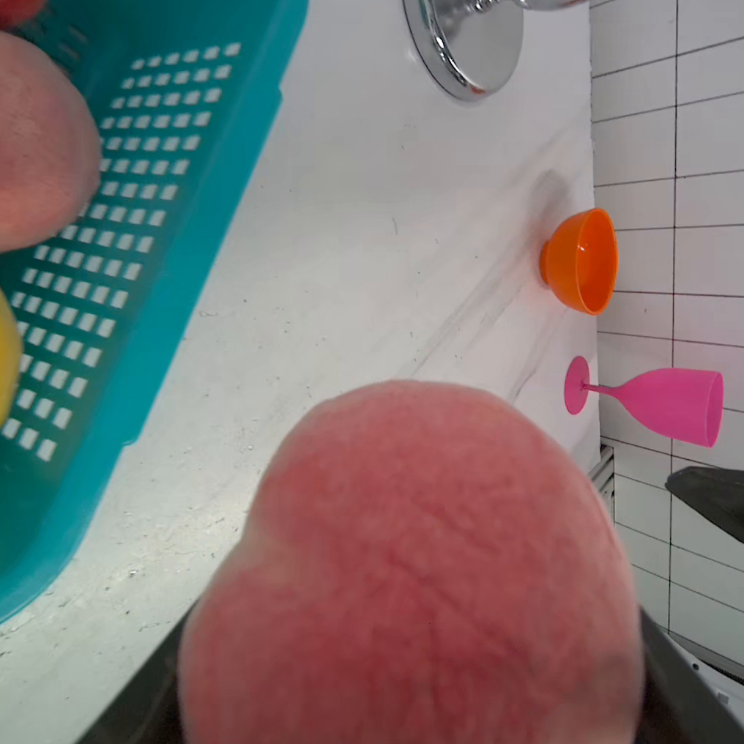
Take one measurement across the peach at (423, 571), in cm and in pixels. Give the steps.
Actual size ≈ 5.8 cm
Edges: (216, 571), (629, 571)
Size in the image = 629 - 216 = 413 px
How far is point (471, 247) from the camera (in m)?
0.48
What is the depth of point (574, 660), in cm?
6.1
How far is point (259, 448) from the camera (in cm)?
32.6
